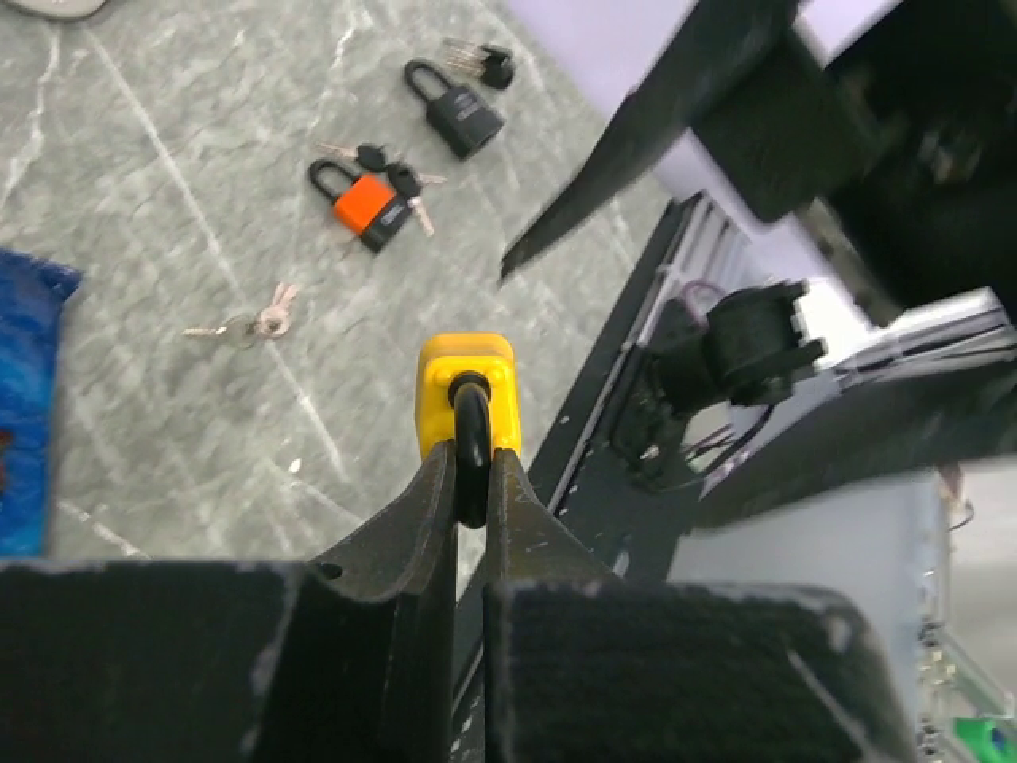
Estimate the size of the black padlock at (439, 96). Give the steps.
Physical size ≈ 9.6 cm
Edges: (406, 63), (486, 143)
Apparent size = sqrt((486 - 406)^2 + (143 - 63)^2) = 113 px
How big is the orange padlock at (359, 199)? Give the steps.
Physical size ≈ 7.7 cm
Edges: (319, 161), (395, 233)
Apparent size = sqrt((395 - 319)^2 + (233 - 161)^2) = 105 px
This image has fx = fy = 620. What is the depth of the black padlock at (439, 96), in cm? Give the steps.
Distance = focal length * physical size / apparent size = 620 * 9.6 / 113 = 52.7 cm
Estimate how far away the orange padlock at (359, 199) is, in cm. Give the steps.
Distance = focal length * physical size / apparent size = 620 * 7.7 / 105 = 45.5 cm
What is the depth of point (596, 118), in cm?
66.6
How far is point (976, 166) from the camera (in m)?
0.146
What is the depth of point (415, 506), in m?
0.101
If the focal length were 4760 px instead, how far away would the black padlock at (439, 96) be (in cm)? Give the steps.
Distance = focal length * physical size / apparent size = 4760 * 9.6 / 113 = 404.4 cm
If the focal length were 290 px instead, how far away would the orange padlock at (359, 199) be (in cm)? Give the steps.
Distance = focal length * physical size / apparent size = 290 * 7.7 / 105 = 21.3 cm
